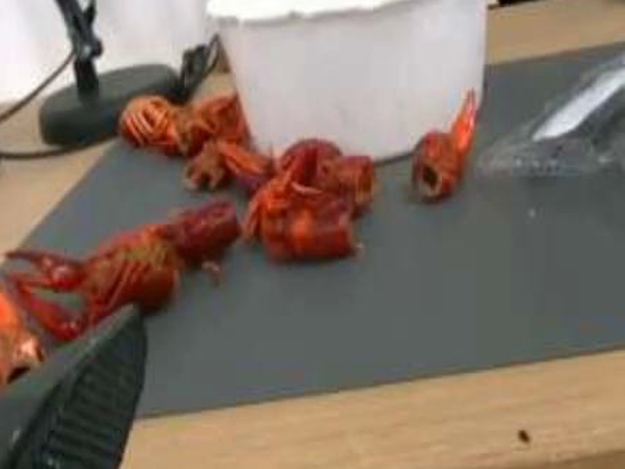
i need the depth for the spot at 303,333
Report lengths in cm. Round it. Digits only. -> 34
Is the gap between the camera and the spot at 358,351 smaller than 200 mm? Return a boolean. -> false
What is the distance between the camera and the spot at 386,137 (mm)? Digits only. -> 482
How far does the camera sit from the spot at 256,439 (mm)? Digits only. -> 285
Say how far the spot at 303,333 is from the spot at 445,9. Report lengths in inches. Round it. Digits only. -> 8
